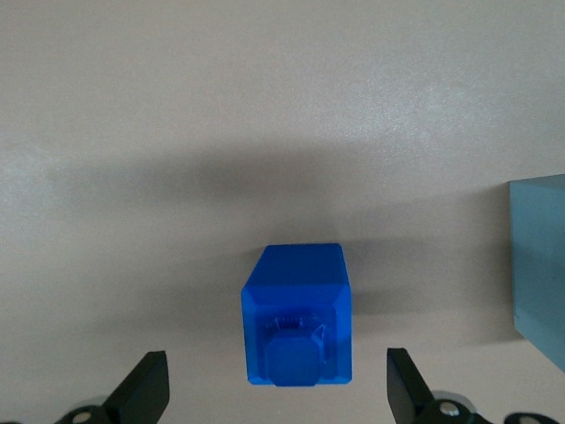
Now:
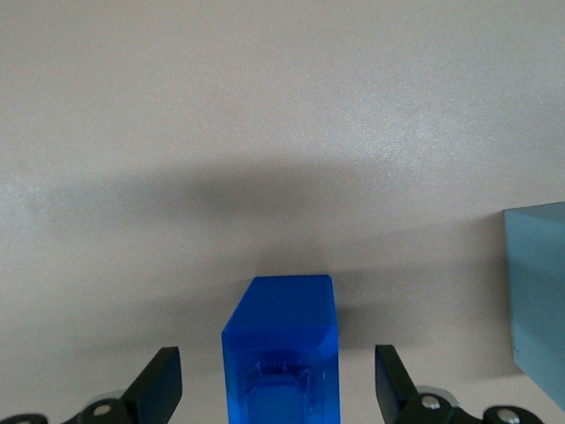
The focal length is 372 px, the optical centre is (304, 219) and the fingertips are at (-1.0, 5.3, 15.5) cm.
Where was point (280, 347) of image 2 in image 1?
[297, 304]
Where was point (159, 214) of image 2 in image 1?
[173, 190]
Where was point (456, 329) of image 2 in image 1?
[460, 295]
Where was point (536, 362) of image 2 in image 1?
[537, 328]
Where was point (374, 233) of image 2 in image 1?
[383, 203]
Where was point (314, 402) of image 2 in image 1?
[328, 356]
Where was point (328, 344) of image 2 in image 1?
[341, 302]
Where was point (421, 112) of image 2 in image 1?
[431, 84]
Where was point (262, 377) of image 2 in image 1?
[280, 331]
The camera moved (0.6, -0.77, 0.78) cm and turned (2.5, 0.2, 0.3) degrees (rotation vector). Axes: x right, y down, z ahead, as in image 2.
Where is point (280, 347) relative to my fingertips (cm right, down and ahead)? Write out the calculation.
Same point in image 1: (297, 304)
Lens distortion: small
Corrected for the turn = (297, 304) rotated by (-2.5, -0.2, -0.3) degrees = (296, 321)
Disparity in y = 321 - 347 = -26 px
Pixels from centre = 321 - 219 = 102 px
Depth = (focal length · move down - pixels from centre · move ahead) / disparity = (372 · (-0.77) - 102 · 0.78) / (-26) = (-286.44 - 79.56) / (-26) = -366 / (-26) = 14.1 cm
Right of the camera = (x - centre x) · depth / focal length = (280 - 304) · 14.1 / 372 = -0.9 cm
Down from the camera = (y - centre y) · depth / focal length = (347 - 219) · 14.1 / 372 = 4.9 cm
From the fingertips = (right, down, depth) - fingertips = (-0.9, 4.9, 14.1) - (-1.0, 5.3, 15.5) = (0.1, -0.4, -1.4) cm
If I closed now, would that point be between the fingertips? yes
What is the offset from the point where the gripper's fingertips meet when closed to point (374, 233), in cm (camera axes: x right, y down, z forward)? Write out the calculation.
Same point in image 1: (383, 203)
Lens distortion: small
Corrected for the turn = (383, 203) rotated by (-2.5, -0.2, -0.3) degrees = (382, 219)
Disparity in y = 219 - 233 = -14 px
Pixels from centre = 219 - 219 = 0 px
Depth = (focal length · move down - pixels from centre · move ahead) / disparity = (372 · (-0.77) - 0 · 0.78) / (-14) = (-286.44 - 0) / (-14) = -286.44 / (-14) = 20.5 cm
Right of the camera = (x - centre x) · depth / focal length = (374 - 304) · 20.5 / 372 = 3.9 cm
Down from the camera = (y - centre y) · depth / focal length = (233 - 219) · 20.5 / 372 = 0.8 cm
From the fingertips = (right, down, depth) - fingertips = (3.9, 0.8, 20.5) - (-1.0, 5.3, 15.5) = (4.9, -4.5, 5.0) cm
If I closed now, would that point be between the fingertips? no
